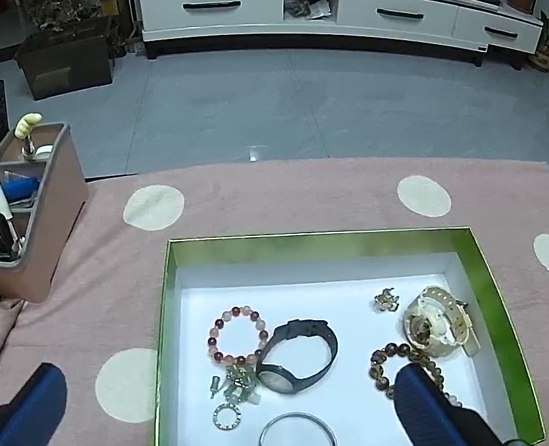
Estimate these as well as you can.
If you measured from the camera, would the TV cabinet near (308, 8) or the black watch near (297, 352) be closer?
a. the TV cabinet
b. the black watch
b
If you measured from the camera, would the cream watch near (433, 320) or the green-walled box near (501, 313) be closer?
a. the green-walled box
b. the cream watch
a
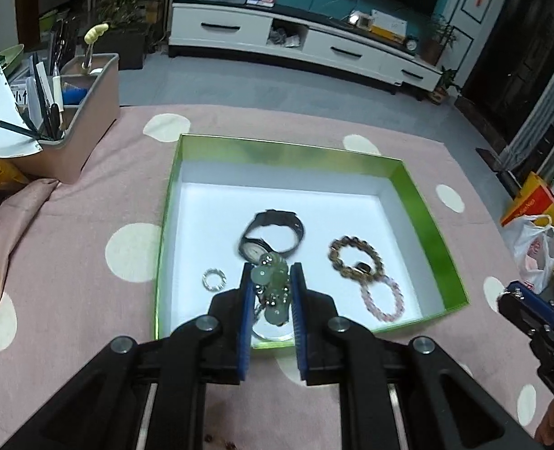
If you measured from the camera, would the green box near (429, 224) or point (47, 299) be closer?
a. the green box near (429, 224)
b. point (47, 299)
b
